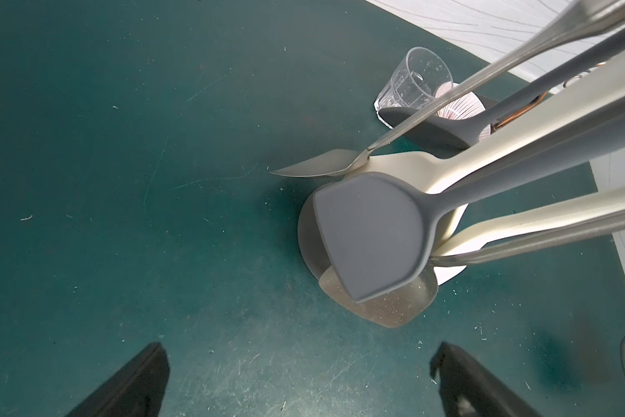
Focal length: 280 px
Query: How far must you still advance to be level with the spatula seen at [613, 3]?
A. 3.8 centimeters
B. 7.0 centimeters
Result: B
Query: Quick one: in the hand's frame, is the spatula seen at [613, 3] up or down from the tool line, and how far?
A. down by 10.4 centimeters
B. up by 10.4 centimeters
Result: B
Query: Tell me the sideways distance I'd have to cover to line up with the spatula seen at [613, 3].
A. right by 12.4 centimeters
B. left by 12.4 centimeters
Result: A
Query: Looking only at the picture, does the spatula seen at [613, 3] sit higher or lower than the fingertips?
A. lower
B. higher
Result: B
